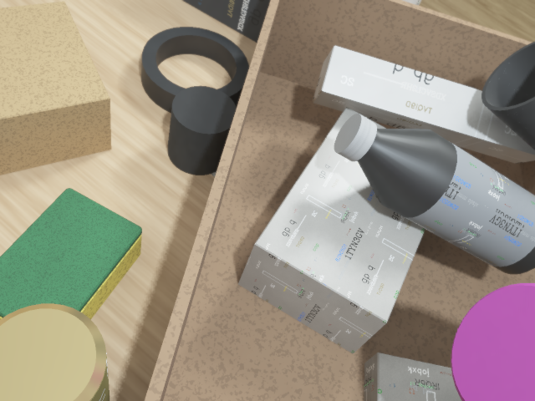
**For the log: distance between the box at pixel (333, 251) and the bottle at pixel (445, 191)? Give it in cm. Return JSON.**
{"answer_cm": 8}

**At what distance from the camera does the bottle at pixel (445, 191) appear? Give it in cm. Return JSON.**
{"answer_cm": 35}

**Distance from camera: which is greater, the box at pixel (333, 251) or point (58, 23)? Return JSON.**
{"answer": "point (58, 23)"}

**what is distance between point (142, 44) and point (372, 93)
Give it in cm. Return JSON.**
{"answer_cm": 25}

**How far into the scene is point (6, 69), counting from the camera? Give it in cm. Return JSON.**
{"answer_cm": 39}

**Point (142, 44) vs point (372, 93): is the first one farther from the camera? Return JSON.**
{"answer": true}

**I want to know how far point (91, 353) is from point (6, 69). Give it in cm. Return JSON.**
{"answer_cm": 26}

**Give an estimate of the distance between point (43, 124) and point (58, 23). Give it in cm. Return JSON.**
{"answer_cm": 10}

